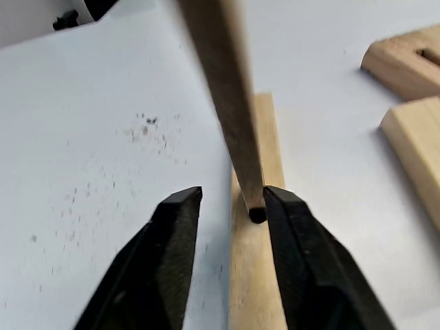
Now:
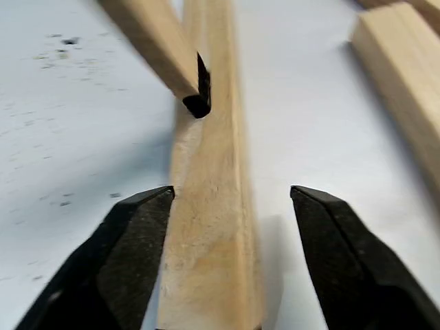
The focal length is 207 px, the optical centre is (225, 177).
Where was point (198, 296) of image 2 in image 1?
out of view
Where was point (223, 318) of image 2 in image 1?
out of view
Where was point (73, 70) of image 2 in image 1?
[151, 144]
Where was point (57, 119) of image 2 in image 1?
[136, 183]
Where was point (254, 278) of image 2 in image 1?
out of view
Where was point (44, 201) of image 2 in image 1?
hidden
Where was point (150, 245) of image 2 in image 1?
on the gripper
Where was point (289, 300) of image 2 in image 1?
out of view
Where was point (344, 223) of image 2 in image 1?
on the gripper
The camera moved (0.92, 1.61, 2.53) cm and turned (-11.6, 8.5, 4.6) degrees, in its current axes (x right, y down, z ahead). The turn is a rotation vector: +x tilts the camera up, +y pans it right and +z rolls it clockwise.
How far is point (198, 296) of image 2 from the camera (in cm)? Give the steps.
Same point in image 1: out of view, so can't triangulate
Estimated depth ≈ 8.0 cm
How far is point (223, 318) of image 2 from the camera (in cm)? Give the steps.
Same point in image 1: out of view, so can't triangulate
Estimated depth ≈ 7.5 cm
